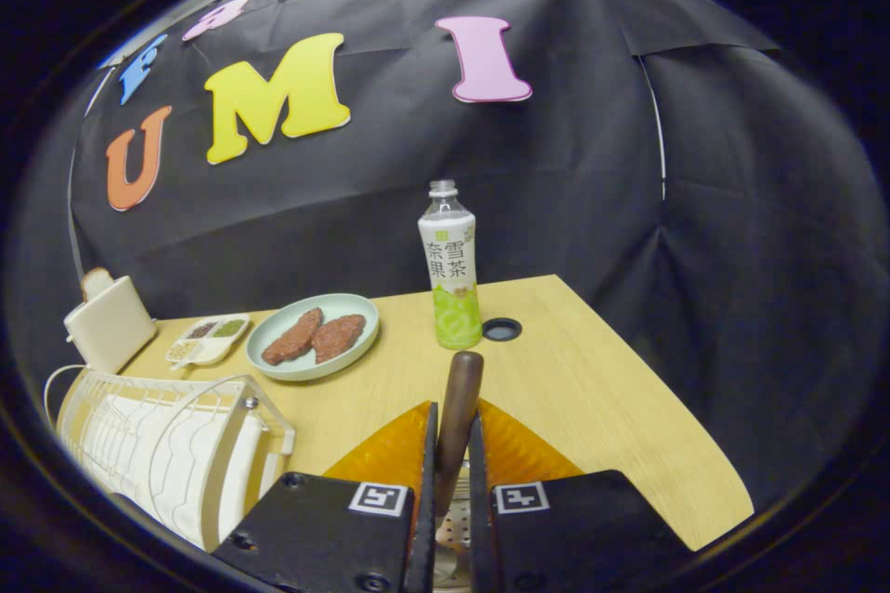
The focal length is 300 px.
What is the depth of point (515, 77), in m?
0.455
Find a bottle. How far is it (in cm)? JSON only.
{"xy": [448, 221], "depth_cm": 28.4}
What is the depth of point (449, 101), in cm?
47.0
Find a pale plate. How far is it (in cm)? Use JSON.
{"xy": [341, 304], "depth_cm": 46.9}
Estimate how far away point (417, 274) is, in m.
0.611
